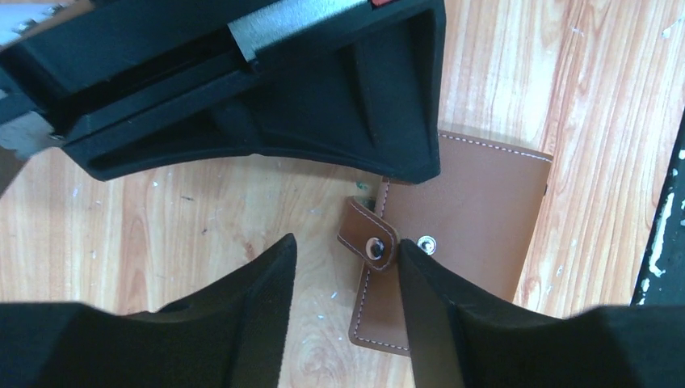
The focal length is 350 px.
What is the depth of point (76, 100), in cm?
7.0
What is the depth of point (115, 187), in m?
0.17
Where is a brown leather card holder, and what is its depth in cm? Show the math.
Position in the image: (464, 214)
Edges: (342, 221), (522, 267)
Size in pixels = sqrt((522 - 342)^2 + (267 - 221)^2) = 186 px
Physical size: about 9.0 cm
Depth = focal length * physical size / size in pixels = 350 * 9.0 / 186 = 16.9 cm
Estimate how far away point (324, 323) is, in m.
0.19
